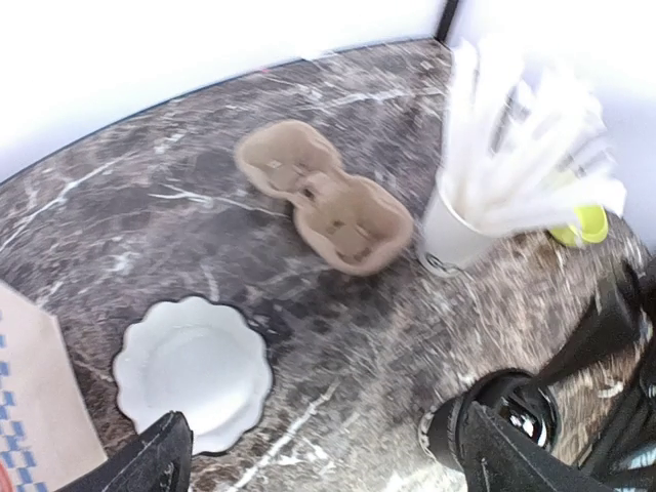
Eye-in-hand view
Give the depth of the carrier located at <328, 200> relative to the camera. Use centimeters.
~36 cm.
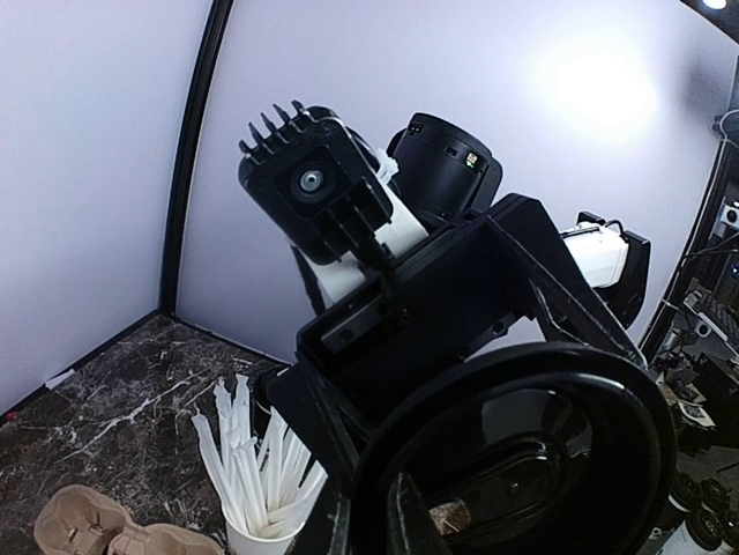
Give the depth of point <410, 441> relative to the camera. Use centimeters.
~8 cm.
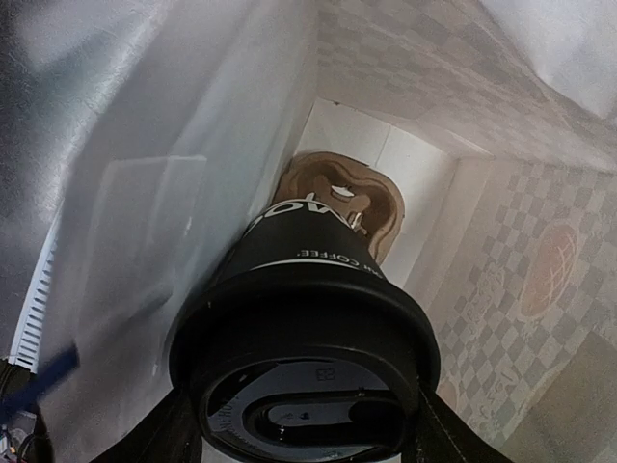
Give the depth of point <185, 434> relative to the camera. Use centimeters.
~7 cm.
